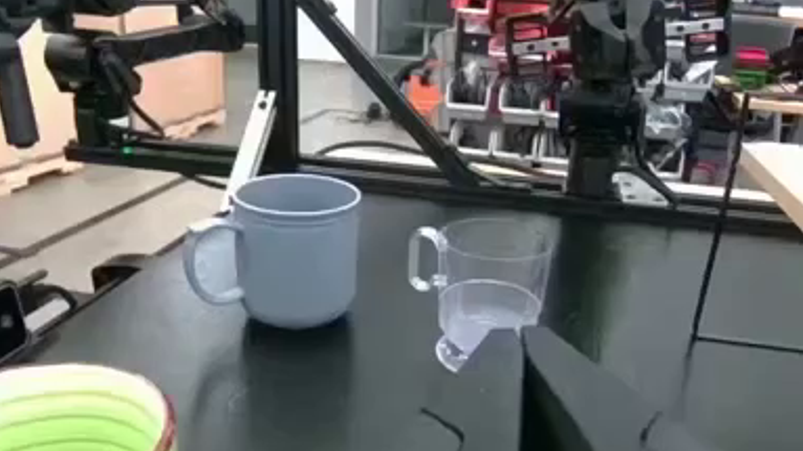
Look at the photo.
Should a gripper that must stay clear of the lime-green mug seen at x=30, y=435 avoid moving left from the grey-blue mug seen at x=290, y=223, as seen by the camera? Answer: yes
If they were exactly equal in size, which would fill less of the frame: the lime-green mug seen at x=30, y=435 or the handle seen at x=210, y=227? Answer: the handle
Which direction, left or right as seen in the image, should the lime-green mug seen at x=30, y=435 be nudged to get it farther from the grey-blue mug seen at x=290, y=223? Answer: left
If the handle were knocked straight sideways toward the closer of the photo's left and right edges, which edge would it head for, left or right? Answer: left
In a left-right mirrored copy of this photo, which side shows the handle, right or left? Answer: right
